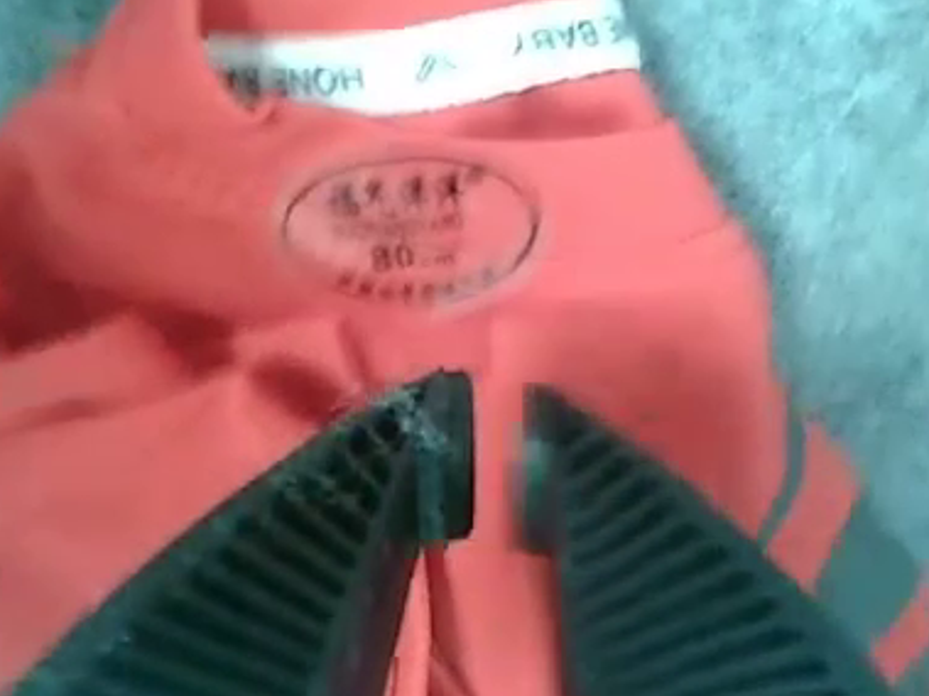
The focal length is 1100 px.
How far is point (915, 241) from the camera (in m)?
0.17
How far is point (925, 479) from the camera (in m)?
0.18
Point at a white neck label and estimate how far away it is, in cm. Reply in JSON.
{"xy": [518, 47], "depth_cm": 14.4}
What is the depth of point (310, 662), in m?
0.09
